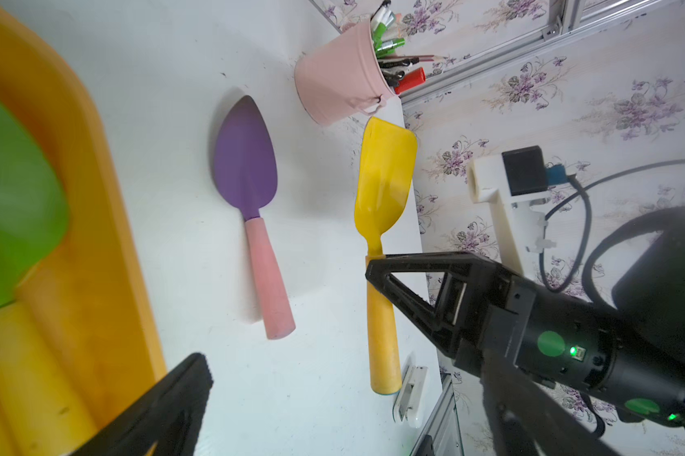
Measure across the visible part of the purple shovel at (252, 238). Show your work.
True span ≈ 18.4 cm
Edges: (237, 102), (261, 313)
Span in the image = sqrt((261 - 237)^2 + (313 - 102)^2) = 212 px
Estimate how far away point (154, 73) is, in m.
0.215
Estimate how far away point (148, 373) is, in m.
0.136
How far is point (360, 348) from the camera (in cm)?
39.4
